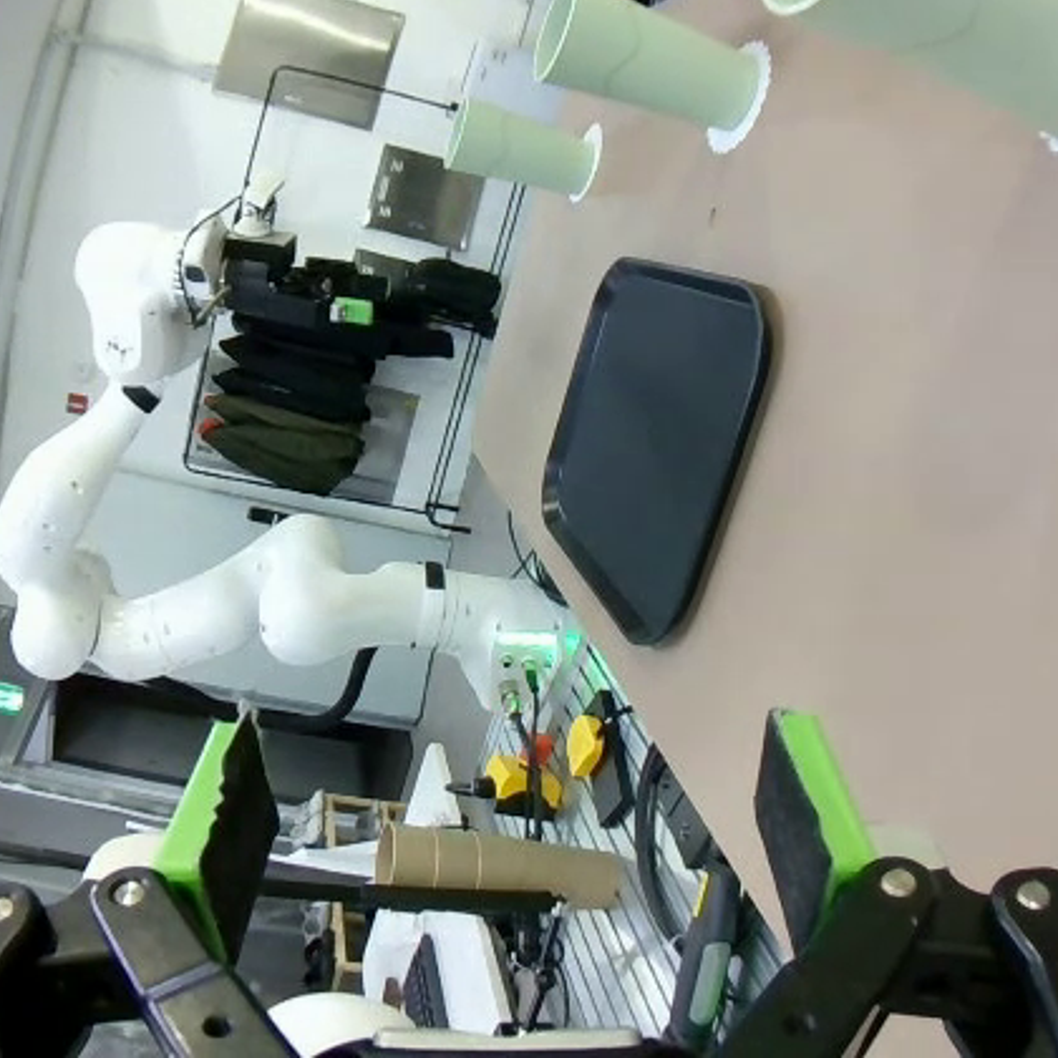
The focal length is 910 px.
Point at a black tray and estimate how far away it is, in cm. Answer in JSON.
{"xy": [668, 384], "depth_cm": 68.9}
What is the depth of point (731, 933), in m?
0.65
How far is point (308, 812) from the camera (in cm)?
373.9
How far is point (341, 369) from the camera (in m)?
4.29
